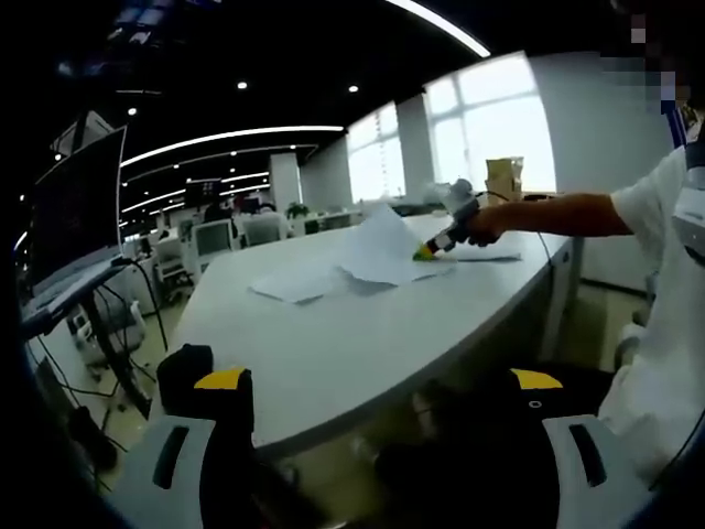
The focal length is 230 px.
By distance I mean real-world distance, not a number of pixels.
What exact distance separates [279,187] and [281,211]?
621 millimetres

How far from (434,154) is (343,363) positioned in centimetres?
341.0

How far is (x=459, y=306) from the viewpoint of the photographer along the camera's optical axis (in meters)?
0.281

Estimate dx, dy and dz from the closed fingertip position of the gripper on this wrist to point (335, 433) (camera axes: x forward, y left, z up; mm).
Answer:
(13, 26, -75)

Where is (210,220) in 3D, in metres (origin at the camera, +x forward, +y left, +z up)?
(2.207, 1.915, 0.514)

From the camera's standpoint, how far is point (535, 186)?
2.006 meters

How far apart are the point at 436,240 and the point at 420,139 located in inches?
129.18

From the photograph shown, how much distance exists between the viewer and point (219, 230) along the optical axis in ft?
6.409

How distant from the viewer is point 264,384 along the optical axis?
0.173 m

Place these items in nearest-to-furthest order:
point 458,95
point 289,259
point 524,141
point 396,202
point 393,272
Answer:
point 393,272, point 289,259, point 524,141, point 458,95, point 396,202

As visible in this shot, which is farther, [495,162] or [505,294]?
[495,162]

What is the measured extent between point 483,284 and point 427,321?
0.449 feet

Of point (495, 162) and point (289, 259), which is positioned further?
point (495, 162)

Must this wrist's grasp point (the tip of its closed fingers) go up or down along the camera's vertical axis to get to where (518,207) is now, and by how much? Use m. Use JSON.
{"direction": "up", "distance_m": 0.172}

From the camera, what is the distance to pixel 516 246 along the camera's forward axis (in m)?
0.536

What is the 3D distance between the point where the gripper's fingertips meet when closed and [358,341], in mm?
117

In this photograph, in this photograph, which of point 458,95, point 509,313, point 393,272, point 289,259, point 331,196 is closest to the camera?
point 509,313

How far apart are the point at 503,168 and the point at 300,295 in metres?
1.798

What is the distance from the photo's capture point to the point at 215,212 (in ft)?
7.342

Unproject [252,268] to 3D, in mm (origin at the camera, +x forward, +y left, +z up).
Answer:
(617, 355, -11)

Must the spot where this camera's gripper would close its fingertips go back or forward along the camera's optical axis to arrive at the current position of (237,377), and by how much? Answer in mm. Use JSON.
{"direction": "back", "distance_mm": 33}

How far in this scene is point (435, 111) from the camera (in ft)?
9.010

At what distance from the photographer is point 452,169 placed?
9.416ft

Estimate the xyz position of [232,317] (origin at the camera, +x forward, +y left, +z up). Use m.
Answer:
(0.309, 0.220, -0.083)

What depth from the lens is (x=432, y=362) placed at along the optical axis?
190mm

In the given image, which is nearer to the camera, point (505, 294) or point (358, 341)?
point (358, 341)

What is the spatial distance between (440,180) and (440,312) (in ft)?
10.542
